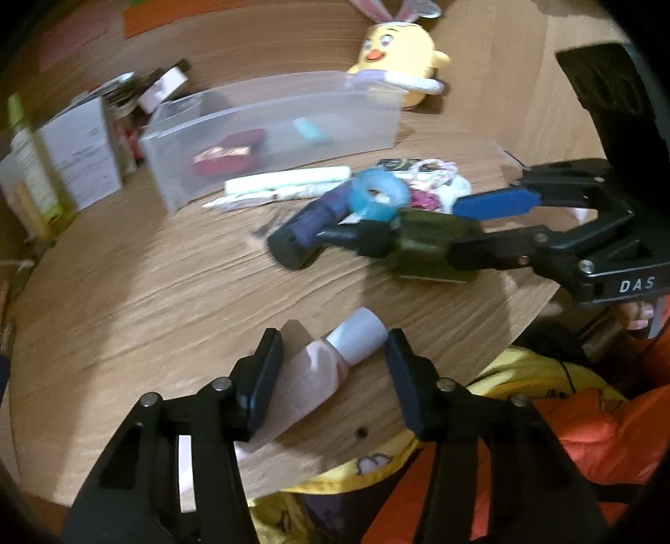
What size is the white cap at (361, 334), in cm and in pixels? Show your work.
Actual span ≈ 2.3 cm
Endpoints: (340, 353), (379, 319)
Span in the image = √((379 - 340)² + (353 - 319)²) = 52 px
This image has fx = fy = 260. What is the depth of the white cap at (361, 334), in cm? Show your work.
Distance = focal length × actual span / span in the image = 260 × 2.3 / 52 = 11.5 cm
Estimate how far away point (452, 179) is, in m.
0.189
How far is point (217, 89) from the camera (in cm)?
24.3
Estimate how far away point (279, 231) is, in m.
0.144
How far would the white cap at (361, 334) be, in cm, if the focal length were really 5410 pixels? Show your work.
Distance = focal length × actual span / span in the image = 5410 × 2.3 / 52 = 239.3 cm
